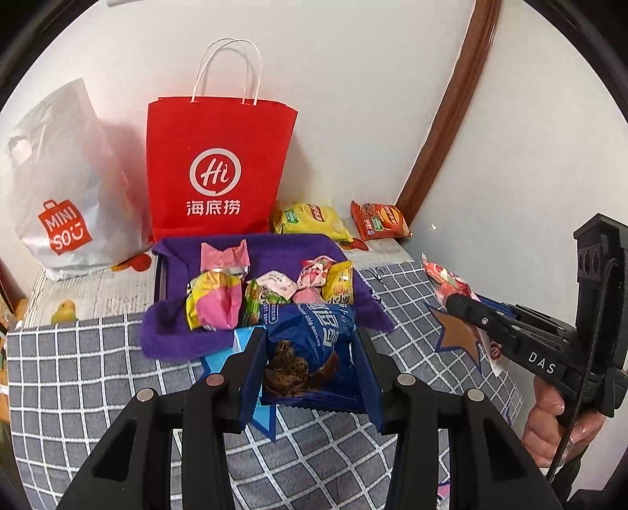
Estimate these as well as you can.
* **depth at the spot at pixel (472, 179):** 20 inches
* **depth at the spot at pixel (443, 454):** 9 inches
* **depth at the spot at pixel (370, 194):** 26 inches
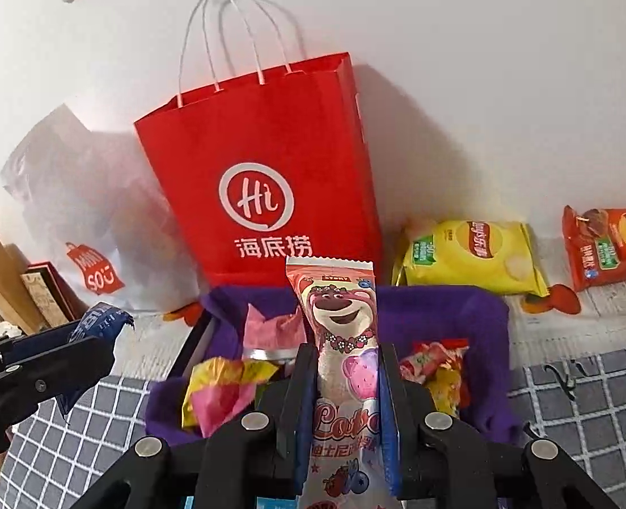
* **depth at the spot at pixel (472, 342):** 12 inches
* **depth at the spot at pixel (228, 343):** 16 inches
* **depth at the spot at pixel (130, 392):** 14 inches
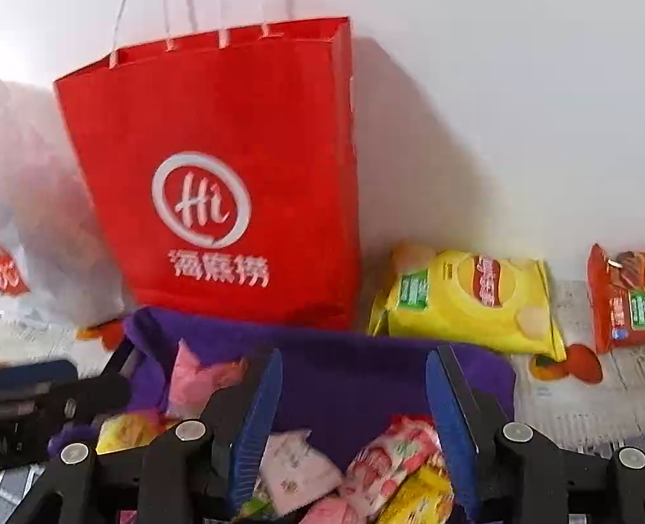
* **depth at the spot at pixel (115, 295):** 16 inches
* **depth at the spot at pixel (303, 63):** 8 inches
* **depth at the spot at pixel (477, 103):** 12 inches
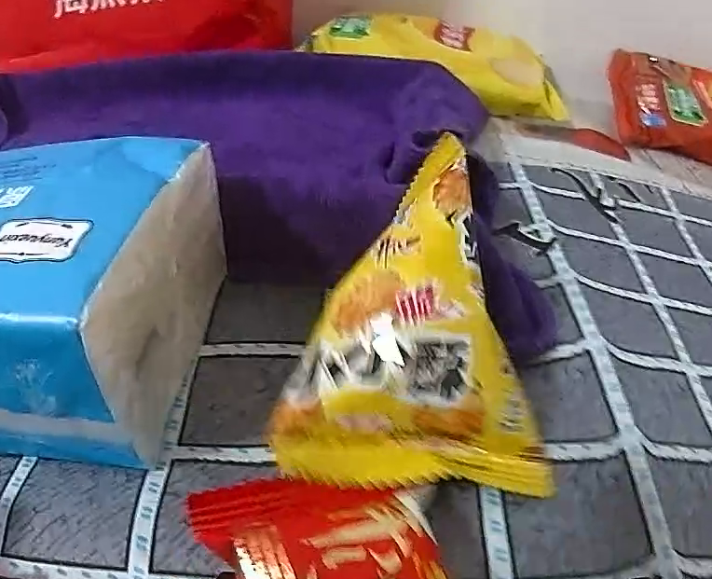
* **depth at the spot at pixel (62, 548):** 5 inches
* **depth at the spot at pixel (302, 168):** 10 inches
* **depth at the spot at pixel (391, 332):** 5 inches
